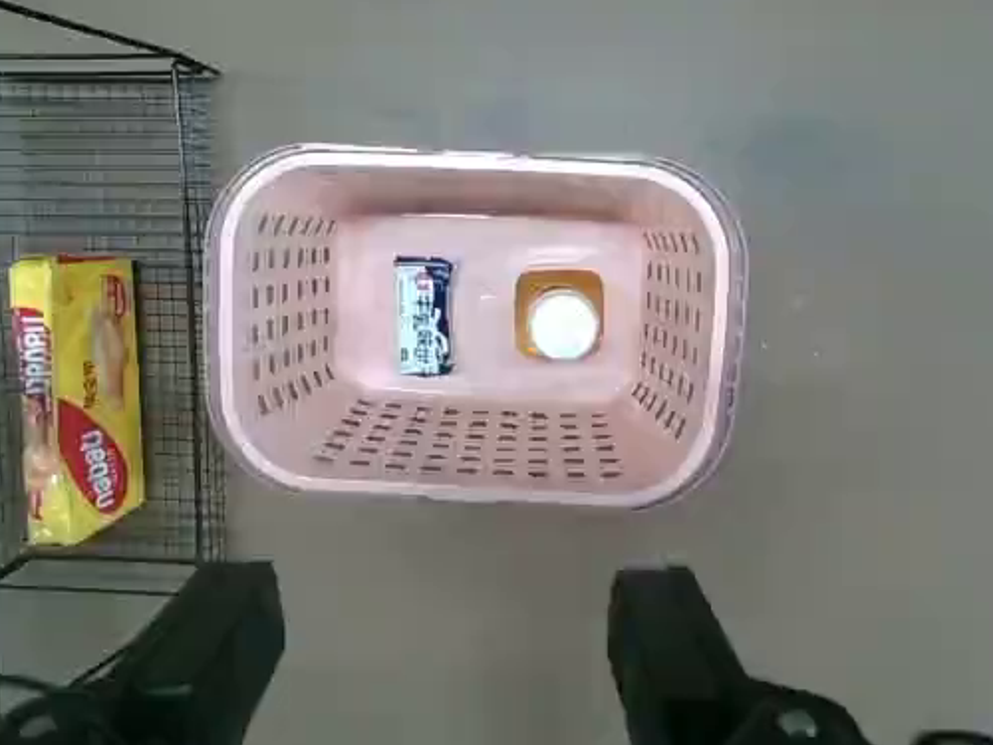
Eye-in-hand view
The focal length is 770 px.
### how far the pink basket located at column 457, row 165 from the yellow packet located at column 76, row 394
In inches, please.
13.1 in

### Whats the length of the yellow packet
In inches, please.
8.0 in

### wondering how long the pink basket is
In inches, please.
11.8 in

### Figure out whether the yellow packet or the bottle is nearer the camera.
the bottle

### Hey, how wide's the pink basket (inches)?
7.8 in

### Do you know how wide the yellow packet is (inches)?
3.5 in

